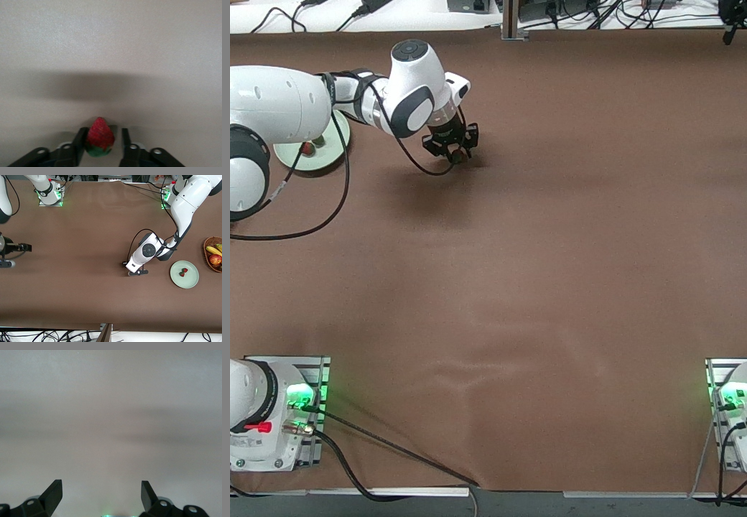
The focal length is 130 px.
- Tell me how far into the scene pixel column 95, row 119 sits, measured from the camera.
- I'd say 15.0 cm.
- Tell me how far into the scene the strawberry at column 100, row 136 sits, measured from the camera.
- I'd say 12.8 cm.
- Tell me how far into the scene pixel column 25, row 36 sits, measured from the camera.
- I'd say 12.4 cm.
- Tell me how far into the scene pixel column 206, row 103 sits, measured from the camera.
- I'd say 16.9 cm.
- Tell me how far into the scene pixel column 215, row 34 sits, measured from the camera.
- I'd say 15.3 cm.
